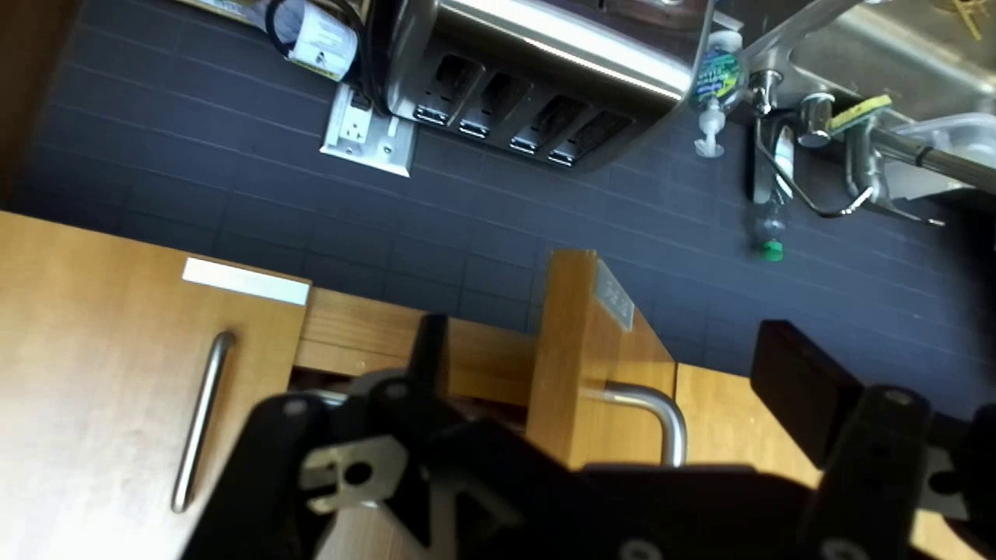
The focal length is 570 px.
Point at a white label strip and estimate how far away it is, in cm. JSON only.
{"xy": [205, 273], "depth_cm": 37.0}
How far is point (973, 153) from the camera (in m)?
0.751
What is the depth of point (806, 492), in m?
0.090
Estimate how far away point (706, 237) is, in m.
0.885
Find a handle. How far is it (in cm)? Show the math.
Pixel: (222, 343)
Endpoints: (175, 513), (226, 331)
Size in the image = sqrt((226 - 175)^2 + (513 - 331)^2) = 189 px
Real size: about 10.4 cm
Distance from the camera = focal length * real size / size in the image = 570 * 10.4 / 189 = 31.4 cm
